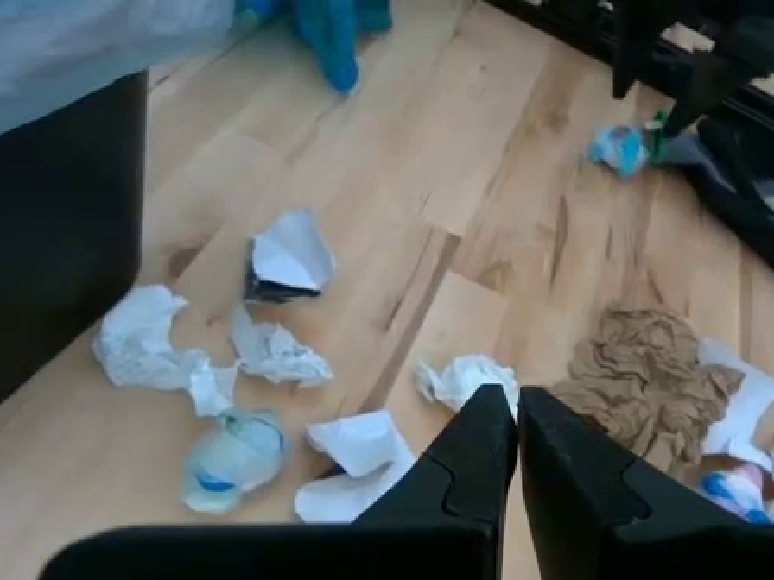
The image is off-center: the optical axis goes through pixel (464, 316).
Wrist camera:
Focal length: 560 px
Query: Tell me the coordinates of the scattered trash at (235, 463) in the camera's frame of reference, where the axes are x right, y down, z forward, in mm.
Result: (-96, 61, 234)
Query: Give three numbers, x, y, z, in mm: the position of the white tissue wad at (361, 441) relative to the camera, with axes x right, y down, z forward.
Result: (-49, 59, 266)
